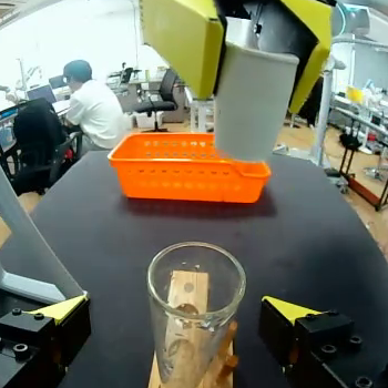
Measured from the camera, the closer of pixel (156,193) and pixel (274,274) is pixel (274,274).
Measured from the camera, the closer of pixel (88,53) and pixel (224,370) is pixel (224,370).
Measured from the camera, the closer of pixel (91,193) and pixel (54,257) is pixel (54,257).
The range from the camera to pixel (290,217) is 0.408 m.
